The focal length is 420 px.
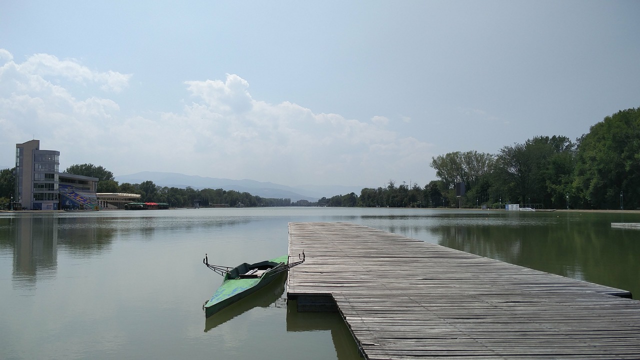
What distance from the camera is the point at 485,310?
634 cm

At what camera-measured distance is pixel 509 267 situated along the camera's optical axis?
10.5 metres

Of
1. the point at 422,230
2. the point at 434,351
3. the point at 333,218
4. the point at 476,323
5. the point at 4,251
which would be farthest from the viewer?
the point at 333,218

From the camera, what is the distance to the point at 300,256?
489 inches

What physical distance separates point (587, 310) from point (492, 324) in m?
1.86

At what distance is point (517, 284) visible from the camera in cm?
827

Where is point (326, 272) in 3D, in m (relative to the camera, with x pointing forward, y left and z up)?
(9.82, -0.15, -2.17)

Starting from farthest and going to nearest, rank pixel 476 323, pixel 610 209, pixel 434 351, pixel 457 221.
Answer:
pixel 610 209 → pixel 457 221 → pixel 476 323 → pixel 434 351

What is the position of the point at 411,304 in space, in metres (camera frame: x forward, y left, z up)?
(6.72, -1.48, -2.00)

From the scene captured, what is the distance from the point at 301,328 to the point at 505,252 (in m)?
11.8

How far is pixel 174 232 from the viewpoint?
28.3m

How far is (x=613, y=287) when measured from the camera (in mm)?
9844

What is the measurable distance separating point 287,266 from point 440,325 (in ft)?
18.2

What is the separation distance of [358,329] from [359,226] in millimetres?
23527

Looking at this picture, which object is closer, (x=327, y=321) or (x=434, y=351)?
(x=434, y=351)

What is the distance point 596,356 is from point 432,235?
68.2 ft

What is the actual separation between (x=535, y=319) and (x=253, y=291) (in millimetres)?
5783

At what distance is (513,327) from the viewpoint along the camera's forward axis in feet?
18.0

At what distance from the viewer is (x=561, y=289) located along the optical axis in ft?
25.7

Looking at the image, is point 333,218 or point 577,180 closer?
point 333,218

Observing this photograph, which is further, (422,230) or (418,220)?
(418,220)

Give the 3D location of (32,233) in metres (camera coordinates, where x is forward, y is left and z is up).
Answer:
(26.22, 18.03, -3.37)

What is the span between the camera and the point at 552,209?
7581 centimetres
